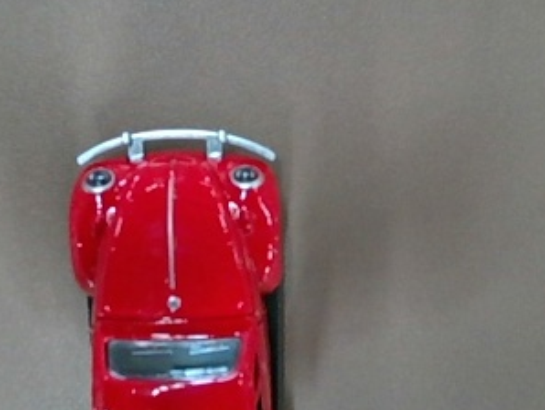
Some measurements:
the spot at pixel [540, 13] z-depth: 164 millimetres
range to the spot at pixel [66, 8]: 158 millimetres
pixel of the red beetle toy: [174, 357]
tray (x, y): not found
